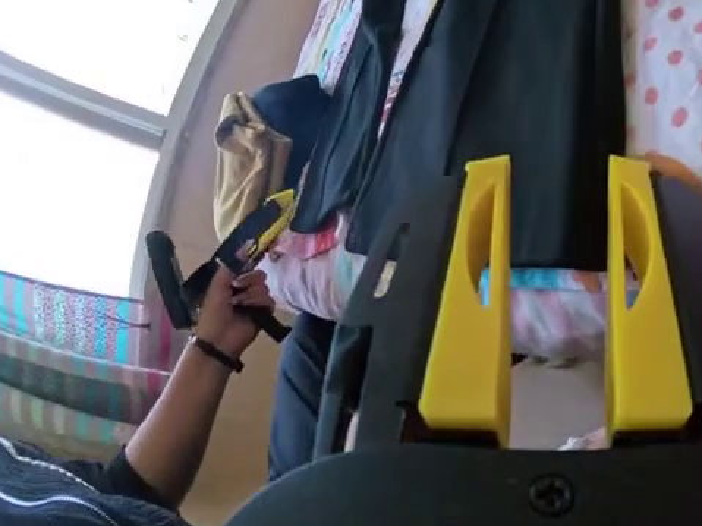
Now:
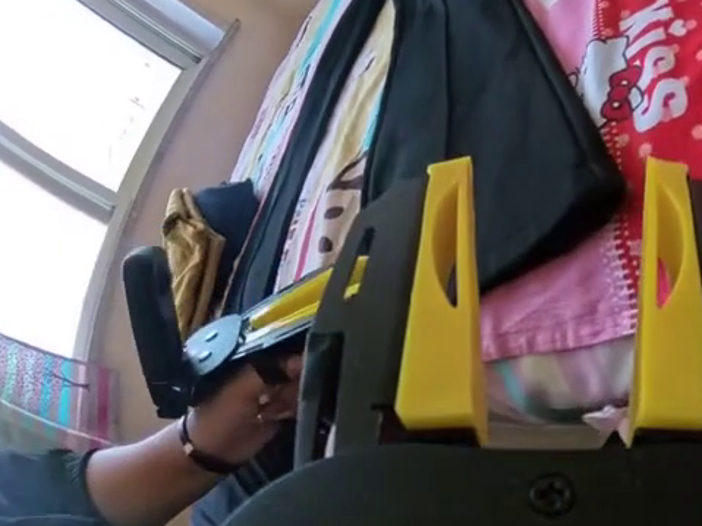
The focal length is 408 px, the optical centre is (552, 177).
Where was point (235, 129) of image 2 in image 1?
[292, 30]
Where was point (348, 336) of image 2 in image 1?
on the gripper
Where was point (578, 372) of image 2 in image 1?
out of view
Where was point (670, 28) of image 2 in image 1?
out of view
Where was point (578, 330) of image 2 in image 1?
out of view
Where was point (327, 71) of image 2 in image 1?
out of view
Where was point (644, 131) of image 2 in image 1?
out of view
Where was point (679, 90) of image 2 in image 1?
out of view
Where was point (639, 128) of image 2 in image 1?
out of view
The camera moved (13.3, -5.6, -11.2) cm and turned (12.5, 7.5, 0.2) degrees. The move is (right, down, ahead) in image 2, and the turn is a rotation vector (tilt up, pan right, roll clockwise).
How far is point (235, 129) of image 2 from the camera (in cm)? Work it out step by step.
In image 1: (292, 30)
Lens distortion: too large to triangulate
Estimated depth ≈ 146.7 cm
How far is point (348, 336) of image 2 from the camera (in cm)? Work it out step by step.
In image 1: it moves with the camera, so can't triangulate
Estimated depth ≈ 6.9 cm
